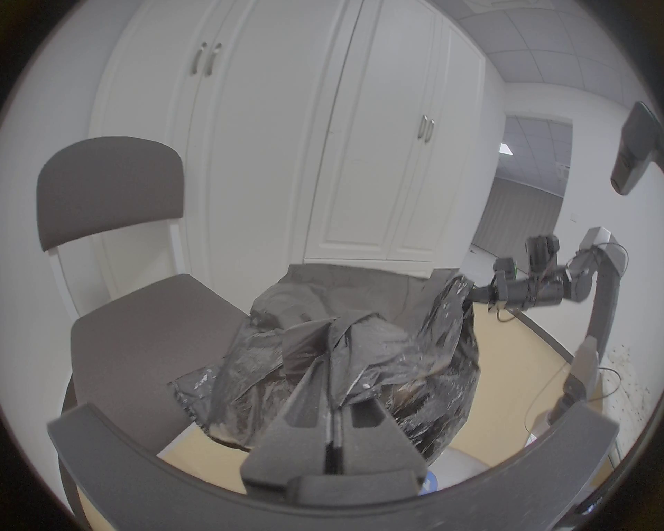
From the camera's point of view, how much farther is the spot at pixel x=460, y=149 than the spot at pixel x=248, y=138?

263 mm

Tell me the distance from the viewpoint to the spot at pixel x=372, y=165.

580 mm

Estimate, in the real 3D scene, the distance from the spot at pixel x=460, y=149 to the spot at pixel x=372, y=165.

548 mm

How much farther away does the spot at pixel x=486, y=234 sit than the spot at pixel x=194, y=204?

4032 mm

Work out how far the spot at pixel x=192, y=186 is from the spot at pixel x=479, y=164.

2557 mm

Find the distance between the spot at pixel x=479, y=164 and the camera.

1524 mm

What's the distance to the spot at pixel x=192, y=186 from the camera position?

407 mm

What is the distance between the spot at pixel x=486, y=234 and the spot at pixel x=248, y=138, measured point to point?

6502 mm

